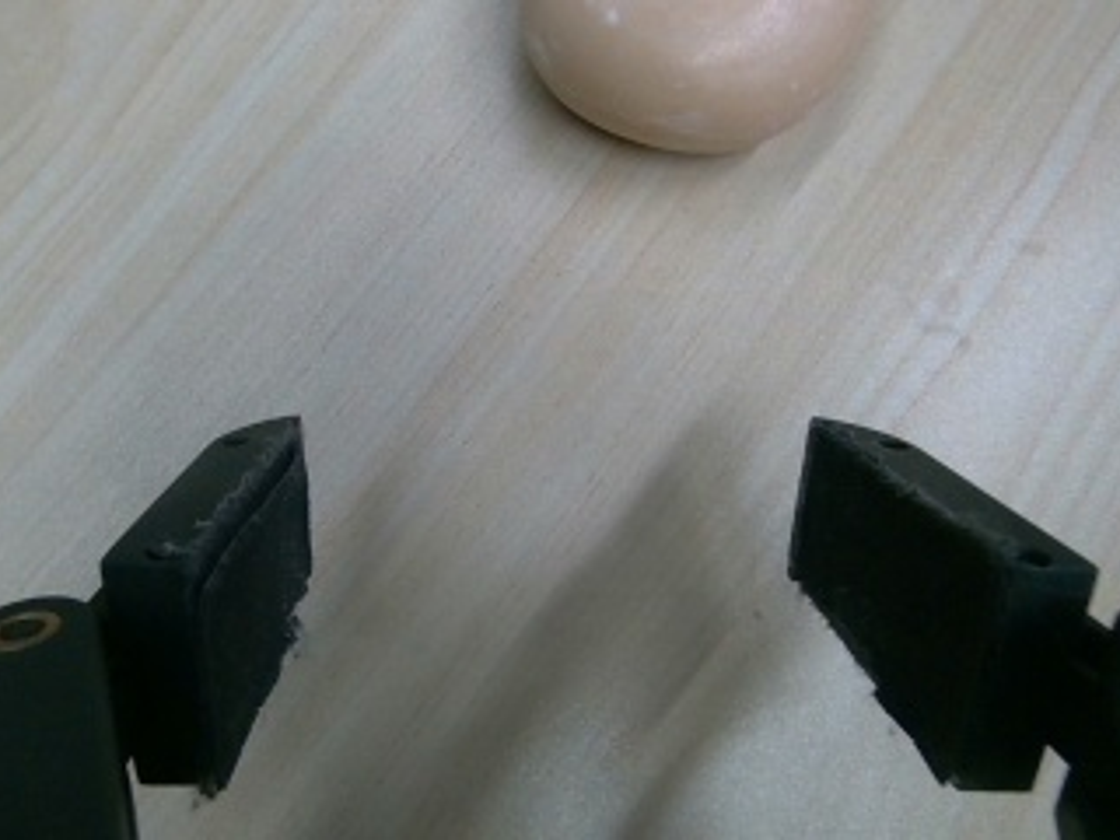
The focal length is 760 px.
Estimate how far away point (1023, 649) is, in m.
0.065
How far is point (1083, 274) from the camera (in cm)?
12.8
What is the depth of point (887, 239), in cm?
12.9
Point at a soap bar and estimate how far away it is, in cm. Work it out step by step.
Pixel: (694, 75)
Endpoints: (544, 77), (838, 77)
Apparent span = 838 - 544 = 294 px
Physical span ≈ 4.5 cm
Distance from the camera = focal length · physical span / apparent span = 760 · 4.5 / 294 = 11.6 cm
